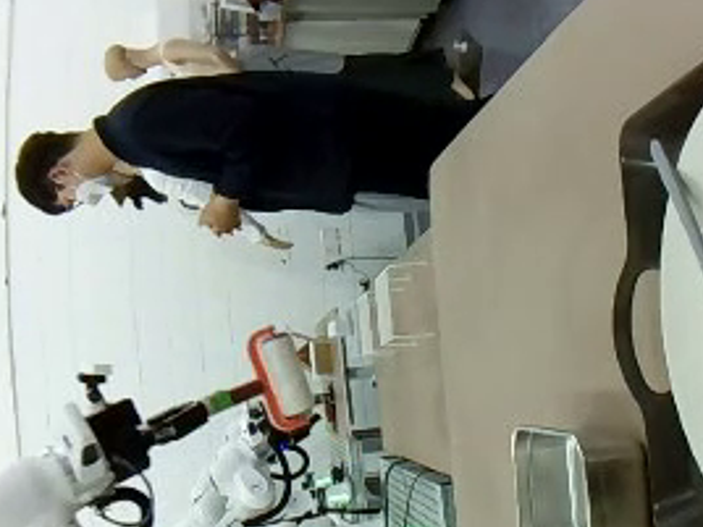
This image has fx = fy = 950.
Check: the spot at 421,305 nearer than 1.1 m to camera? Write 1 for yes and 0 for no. 0
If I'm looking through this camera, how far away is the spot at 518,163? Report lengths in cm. It's about 96.6 cm away.
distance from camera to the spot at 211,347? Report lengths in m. 4.131 m or so.
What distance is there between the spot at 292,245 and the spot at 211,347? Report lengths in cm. I get 57.1 cm.
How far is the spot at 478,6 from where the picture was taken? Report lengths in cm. Looks like 398.4 cm.
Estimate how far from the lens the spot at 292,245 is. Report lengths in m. About 4.215 m.
